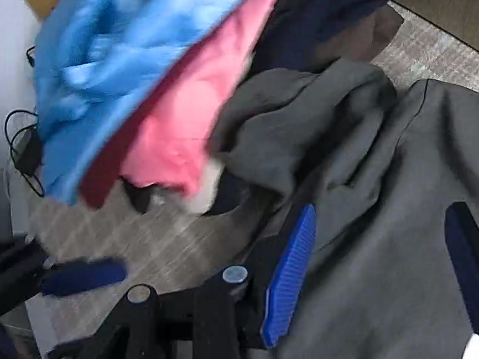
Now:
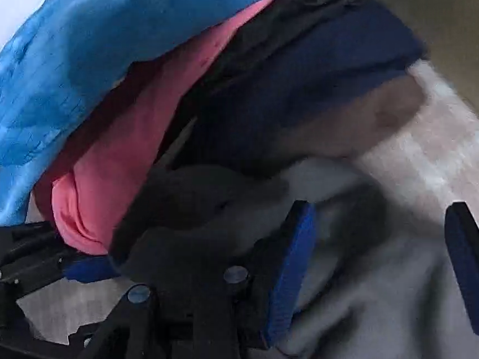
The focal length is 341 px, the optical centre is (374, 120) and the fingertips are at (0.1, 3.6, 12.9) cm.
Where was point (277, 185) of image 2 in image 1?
[329, 76]
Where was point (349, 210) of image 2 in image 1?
[379, 84]
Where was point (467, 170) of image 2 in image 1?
[439, 58]
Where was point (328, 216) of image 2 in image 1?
[364, 93]
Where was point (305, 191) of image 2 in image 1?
[346, 78]
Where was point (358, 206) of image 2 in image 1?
[383, 81]
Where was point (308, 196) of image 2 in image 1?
[352, 78]
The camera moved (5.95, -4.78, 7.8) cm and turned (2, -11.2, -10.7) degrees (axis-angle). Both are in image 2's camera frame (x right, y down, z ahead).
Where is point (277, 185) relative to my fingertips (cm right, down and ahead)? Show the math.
Same point in image 1: (329, 76)
Lens distortion: small
Corrected for the turn = (329, 76) rotated by (-2, 11.2, 10.7) degrees = (403, 87)
Parallax in x = 403 - 277 = 126 px
Pixels from centre = 403 - 374 = 29 px
Depth = (focal length * move right - pixels from centre * move ahead) / parallax = (341 * 5.95 - 29 * 7.8) / 126 = (2028.95 - 226.2) / 126 = 1802.75 / 126 = 14.3 cm
Right of the camera ~ -4.3 cm
Down from the camera ~ 2.8 cm
From the fingertips = (right, down, depth) - fingertips = (-4.3, 2.8, 14.3) - (0.1, 3.6, 12.9) = (-4.4, -0.8, 1.4) cm
Between the fingers? no
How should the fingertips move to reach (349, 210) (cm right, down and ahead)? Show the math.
Same point in image 1: (379, 84)
Lens distortion: small
Corrected for the turn = (379, 84) rotated by (-2, 11.2, 10.7) degrees = (452, 103)
Parallax in y = 103 - 210 = -107 px
Pixels from centre = 103 - 120 = -17 px
Depth = (focal length * move down - pixels from centre * move ahead) / parallax = (341 * (-4.78) - (-17) * 7.8) / (-107) = (-1629.98 - (-132.6)) / (-107) = -1497.38 / (-107) = 14.0 cm
Right of the camera = (x - centre x) * depth / focal length = (349 - 374) * 14.0 / 341 = -1.0 cm
Down from the camera = (y - centre y) * depth / focal length = (210 - 120) * 14.0 / 341 = 3.7 cm
From the fingertips = (right, down, depth) - fingertips = (-1.0, 3.7, 14.0) - (0.1, 3.6, 12.9) = (-1.1, 0.1, 1.1) cm
Between the fingers? maybe
